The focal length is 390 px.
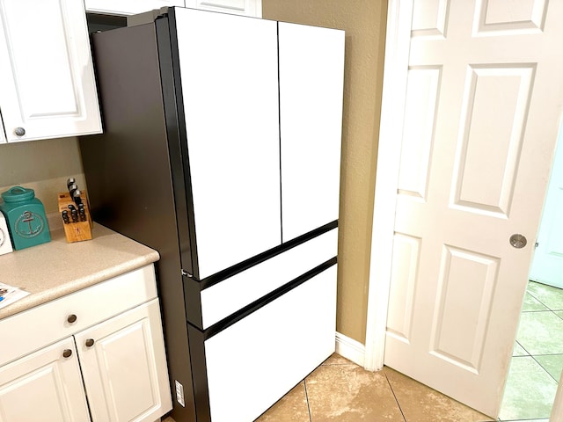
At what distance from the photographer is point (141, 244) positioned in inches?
66.3

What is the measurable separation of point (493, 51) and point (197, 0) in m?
1.25

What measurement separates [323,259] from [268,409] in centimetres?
79

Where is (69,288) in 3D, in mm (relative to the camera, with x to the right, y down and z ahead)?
(-739, 271, 1365)

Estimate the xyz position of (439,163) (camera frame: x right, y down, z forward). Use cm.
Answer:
(72, -22, 178)

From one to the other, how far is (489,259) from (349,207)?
2.30 ft

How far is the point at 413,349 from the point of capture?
83.1 inches

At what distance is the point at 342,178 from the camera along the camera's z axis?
6.83ft

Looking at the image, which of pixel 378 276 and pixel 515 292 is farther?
pixel 378 276

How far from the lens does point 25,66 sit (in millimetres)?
1387

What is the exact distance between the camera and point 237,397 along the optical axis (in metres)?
1.73

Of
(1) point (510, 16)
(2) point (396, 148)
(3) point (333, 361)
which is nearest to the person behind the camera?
(1) point (510, 16)

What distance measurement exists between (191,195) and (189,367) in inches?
30.5

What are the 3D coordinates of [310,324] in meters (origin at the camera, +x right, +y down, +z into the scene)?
(0.15, 0.60, 2.07)

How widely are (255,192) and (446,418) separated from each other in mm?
1453

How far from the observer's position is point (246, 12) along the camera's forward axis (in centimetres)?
197

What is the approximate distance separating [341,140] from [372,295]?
0.84 m

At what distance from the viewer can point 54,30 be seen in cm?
143

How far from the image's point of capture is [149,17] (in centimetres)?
128

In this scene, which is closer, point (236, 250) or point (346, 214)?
point (236, 250)

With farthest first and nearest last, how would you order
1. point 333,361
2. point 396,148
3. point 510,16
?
point 333,361
point 396,148
point 510,16

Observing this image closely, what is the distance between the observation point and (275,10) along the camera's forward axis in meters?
2.06

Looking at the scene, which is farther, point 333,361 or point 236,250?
point 333,361
